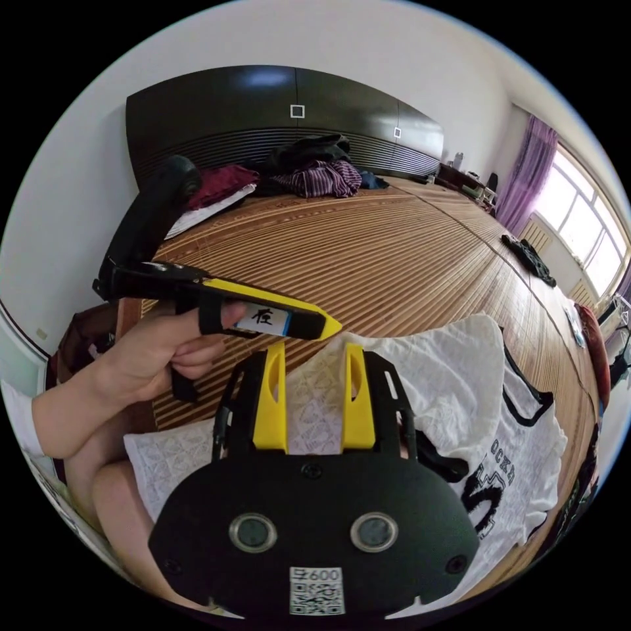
The depth of the spot at <192, 206> is 0.384 m.
Straight-line distance, the spot at <217, 198> to the spot at <294, 437>: 0.602 m.
Comparing the spot at <228, 206> with the spot at <445, 344>, the nearer to the camera is the spot at <445, 344>.
